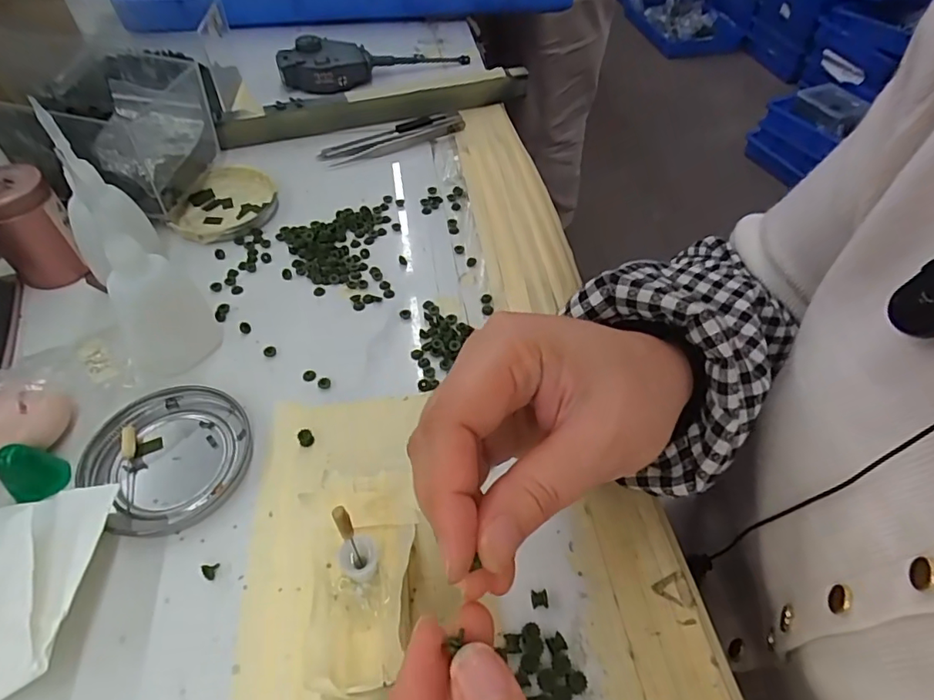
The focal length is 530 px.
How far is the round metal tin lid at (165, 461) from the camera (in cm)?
26.9
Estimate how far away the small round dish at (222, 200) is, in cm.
39.7
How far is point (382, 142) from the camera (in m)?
0.46
